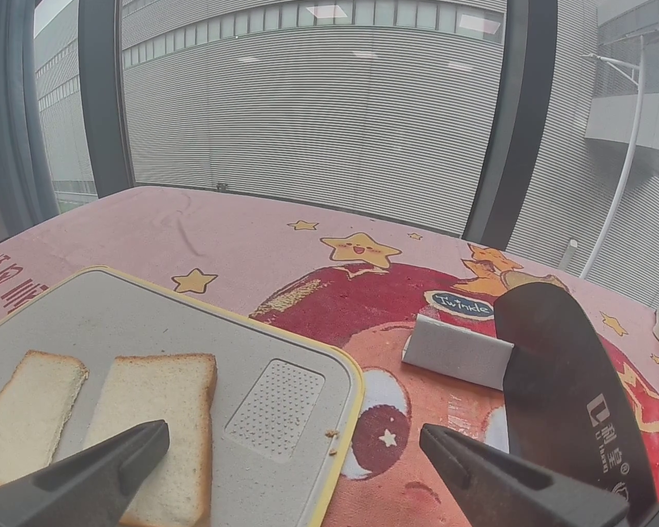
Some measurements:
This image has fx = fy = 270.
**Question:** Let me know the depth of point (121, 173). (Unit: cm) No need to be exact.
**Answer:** 100 centimetres.

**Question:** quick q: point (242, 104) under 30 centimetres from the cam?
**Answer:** No.

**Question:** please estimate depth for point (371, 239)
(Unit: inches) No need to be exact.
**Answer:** 12 inches.

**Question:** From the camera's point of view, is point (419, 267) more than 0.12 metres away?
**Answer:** Yes.

